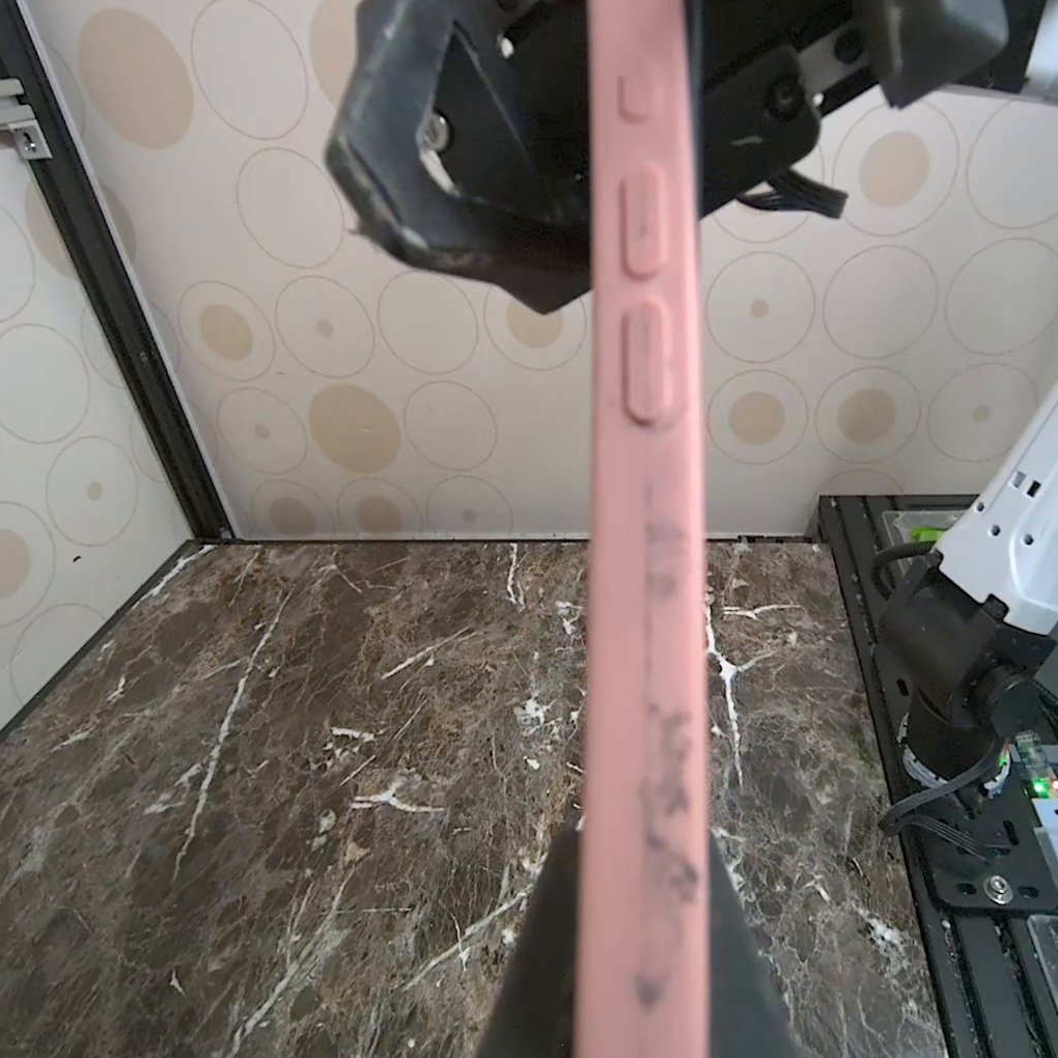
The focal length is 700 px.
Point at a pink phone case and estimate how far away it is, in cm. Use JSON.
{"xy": [641, 925], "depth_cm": 5.6}
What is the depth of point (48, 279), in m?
0.666
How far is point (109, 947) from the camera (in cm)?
43.5
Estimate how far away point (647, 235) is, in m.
0.070
